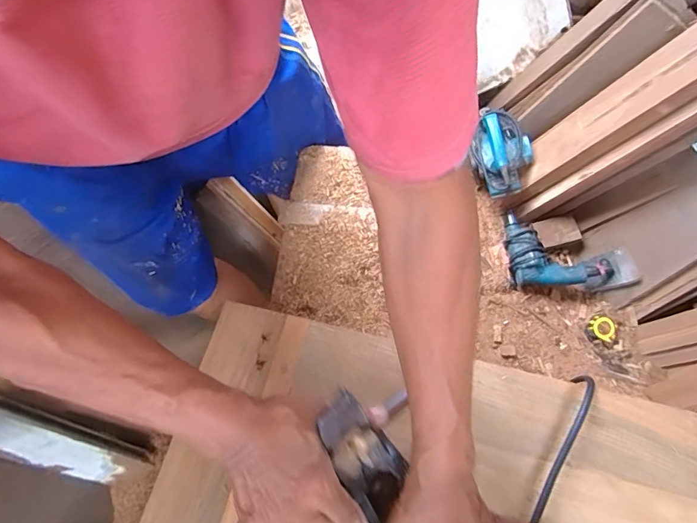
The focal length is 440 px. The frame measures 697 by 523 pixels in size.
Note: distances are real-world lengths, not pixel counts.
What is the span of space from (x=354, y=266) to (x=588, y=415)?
32.0 cm

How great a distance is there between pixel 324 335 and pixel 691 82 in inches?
35.88

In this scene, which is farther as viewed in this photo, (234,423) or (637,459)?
(637,459)

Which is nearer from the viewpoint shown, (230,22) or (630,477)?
(230,22)

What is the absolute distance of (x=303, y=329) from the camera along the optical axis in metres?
0.501

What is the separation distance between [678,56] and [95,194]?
1068 millimetres

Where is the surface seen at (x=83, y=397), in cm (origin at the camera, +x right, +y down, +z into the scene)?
(-19.0, 9.8, 32.0)

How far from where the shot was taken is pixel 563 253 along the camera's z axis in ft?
3.911

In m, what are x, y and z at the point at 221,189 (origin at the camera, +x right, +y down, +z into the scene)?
(-0.248, -0.141, 0.872)

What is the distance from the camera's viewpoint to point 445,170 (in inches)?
10.59

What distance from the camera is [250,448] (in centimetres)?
35.0

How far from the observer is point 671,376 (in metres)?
1.024

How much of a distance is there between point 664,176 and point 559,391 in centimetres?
86.3

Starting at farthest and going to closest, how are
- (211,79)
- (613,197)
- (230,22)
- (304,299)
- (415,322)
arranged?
(613,197)
(304,299)
(415,322)
(211,79)
(230,22)

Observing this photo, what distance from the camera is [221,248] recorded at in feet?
2.736

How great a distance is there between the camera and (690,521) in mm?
414

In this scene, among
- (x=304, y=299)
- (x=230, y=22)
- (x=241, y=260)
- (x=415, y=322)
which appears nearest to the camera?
(x=230, y=22)

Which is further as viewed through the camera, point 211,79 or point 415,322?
point 415,322

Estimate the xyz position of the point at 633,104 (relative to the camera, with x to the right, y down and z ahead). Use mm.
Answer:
(625, -343, 947)

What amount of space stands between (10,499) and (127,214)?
1.675 feet

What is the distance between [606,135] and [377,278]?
76.5 cm

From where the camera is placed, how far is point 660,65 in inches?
35.19

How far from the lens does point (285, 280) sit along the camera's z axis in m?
0.594
